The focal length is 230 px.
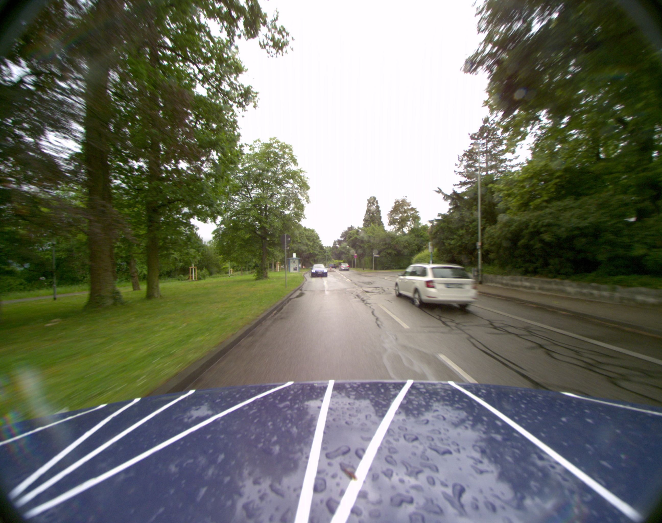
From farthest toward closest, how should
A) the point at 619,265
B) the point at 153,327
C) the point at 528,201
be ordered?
1. the point at 528,201
2. the point at 619,265
3. the point at 153,327

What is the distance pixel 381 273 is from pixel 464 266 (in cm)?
1331

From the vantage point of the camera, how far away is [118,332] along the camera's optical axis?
541 cm

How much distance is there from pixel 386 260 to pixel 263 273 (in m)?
23.4

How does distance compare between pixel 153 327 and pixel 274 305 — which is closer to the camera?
pixel 153 327

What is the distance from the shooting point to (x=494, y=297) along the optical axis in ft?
18.1

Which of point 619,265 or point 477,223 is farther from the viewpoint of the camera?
point 477,223

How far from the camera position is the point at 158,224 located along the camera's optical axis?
10904 millimetres

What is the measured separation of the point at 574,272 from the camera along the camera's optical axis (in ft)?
31.5

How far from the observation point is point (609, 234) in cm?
873

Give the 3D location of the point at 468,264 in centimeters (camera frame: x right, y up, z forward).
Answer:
(1103, -3, 1890)

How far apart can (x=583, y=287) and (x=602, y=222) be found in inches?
95.0

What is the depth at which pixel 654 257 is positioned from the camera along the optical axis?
7085mm

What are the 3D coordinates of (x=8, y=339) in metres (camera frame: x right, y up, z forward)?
(-7.81, -1.82, 5.61)

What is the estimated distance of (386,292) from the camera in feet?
40.3

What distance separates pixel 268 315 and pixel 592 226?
37.6ft

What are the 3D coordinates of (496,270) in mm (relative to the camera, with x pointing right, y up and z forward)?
(10146, -378, 14364)

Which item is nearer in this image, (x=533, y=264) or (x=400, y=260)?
(x=533, y=264)

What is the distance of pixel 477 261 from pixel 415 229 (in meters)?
23.7

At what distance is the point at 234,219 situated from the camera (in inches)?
818

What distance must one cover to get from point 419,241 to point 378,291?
29.6 m

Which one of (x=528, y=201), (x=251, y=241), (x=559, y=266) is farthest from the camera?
(x=251, y=241)

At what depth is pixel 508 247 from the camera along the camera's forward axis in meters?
11.5
